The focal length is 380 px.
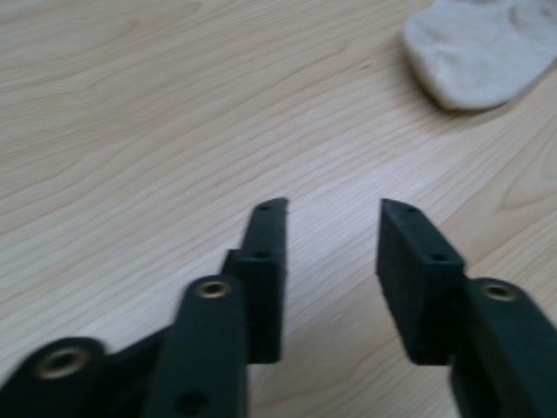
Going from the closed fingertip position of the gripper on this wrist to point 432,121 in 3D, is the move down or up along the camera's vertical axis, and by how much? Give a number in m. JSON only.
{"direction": "up", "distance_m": 0.053}

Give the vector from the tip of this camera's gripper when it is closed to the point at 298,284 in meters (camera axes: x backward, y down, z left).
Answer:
(-0.031, 0.021, 0.008)

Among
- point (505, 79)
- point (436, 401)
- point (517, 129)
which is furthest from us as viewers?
point (505, 79)

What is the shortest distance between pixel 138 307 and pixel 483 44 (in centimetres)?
24.1

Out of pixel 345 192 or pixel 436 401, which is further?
pixel 345 192

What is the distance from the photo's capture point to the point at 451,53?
0.218 metres

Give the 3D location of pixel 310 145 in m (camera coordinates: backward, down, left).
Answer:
(-0.182, -0.031, -0.016)

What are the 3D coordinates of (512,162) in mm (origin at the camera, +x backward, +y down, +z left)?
(-174, -22, -112)

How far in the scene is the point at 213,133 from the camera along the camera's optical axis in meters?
0.188

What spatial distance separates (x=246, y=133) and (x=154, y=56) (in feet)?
0.275

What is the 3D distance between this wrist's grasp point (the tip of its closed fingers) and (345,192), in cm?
5.8

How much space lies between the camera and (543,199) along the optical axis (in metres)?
0.163

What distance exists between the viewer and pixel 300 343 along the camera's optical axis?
132 millimetres

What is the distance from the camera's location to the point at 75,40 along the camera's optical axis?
0.232 m

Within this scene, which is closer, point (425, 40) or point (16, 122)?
point (16, 122)

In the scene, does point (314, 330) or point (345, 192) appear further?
point (345, 192)

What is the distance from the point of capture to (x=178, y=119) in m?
0.194

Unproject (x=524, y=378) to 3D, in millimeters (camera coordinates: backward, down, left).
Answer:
(-48, 23, -33)

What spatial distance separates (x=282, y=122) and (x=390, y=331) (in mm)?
112

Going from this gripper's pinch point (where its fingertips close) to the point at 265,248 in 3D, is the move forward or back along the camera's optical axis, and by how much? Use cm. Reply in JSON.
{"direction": "back", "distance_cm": 3.2}

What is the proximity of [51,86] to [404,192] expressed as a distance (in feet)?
0.633

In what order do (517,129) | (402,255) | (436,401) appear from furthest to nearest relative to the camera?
(517,129) → (436,401) → (402,255)

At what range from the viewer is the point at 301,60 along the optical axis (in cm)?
21.9

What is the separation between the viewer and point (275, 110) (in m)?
0.196

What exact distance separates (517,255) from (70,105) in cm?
22.4

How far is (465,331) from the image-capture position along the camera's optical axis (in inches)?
2.65

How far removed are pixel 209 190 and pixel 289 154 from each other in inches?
1.63
